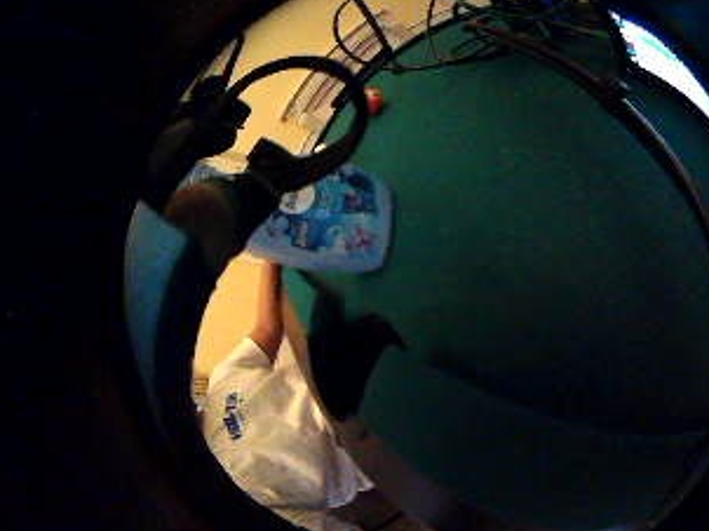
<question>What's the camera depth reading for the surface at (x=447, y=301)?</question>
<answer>Maybe 9.6 centimetres.</answer>
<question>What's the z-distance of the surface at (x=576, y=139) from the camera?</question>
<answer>3.2 centimetres or so.</answer>
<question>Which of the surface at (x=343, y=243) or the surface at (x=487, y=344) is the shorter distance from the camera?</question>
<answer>That would be the surface at (x=487, y=344).</answer>
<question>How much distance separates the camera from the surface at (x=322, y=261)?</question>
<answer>Close to 14.3 centimetres.</answer>
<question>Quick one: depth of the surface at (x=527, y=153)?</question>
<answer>6.0 centimetres from the camera.</answer>
